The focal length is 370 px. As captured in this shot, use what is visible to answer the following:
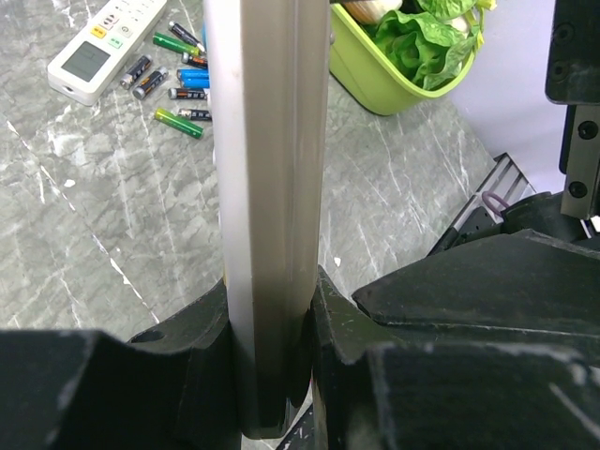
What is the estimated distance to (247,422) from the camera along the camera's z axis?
0.10 meters

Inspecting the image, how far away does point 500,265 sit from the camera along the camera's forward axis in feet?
0.36

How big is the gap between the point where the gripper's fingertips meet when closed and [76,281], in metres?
0.18

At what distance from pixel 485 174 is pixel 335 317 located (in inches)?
23.78

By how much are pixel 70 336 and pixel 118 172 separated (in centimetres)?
29.3

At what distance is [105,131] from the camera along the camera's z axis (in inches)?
11.80

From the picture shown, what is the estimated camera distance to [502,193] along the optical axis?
0.61 m

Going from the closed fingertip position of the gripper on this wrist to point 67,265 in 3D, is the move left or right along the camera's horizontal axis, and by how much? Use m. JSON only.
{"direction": "left", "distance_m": 0.155}

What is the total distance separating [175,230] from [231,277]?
23.8 centimetres

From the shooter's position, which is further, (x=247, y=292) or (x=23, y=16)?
(x=23, y=16)

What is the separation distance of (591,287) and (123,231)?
0.919 ft

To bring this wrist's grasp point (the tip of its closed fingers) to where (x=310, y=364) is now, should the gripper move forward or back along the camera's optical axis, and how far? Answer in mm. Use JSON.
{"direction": "back", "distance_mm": 41}

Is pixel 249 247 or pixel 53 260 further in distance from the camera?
pixel 53 260

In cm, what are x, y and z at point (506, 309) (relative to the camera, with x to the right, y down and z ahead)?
(5.3, 2.1, 9.4)

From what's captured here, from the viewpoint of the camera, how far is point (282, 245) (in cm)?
7.7

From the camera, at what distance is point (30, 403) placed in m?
0.03

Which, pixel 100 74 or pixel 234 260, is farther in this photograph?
pixel 100 74

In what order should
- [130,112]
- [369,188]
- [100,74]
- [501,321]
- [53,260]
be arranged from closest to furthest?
[501,321], [53,260], [100,74], [130,112], [369,188]

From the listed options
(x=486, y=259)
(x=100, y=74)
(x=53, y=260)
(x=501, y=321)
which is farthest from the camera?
(x=100, y=74)

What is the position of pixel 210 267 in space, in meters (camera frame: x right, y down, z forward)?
(-0.073, 0.033, 0.304)

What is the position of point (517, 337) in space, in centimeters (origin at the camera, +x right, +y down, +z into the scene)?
(5.2, 2.6, 8.6)

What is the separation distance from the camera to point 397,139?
51.0 centimetres

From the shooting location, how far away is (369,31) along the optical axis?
44.9cm

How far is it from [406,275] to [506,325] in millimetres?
31

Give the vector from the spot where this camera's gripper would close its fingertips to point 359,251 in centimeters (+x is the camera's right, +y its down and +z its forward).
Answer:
(7.1, 0.9, 24.7)

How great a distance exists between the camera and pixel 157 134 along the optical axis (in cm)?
32.3
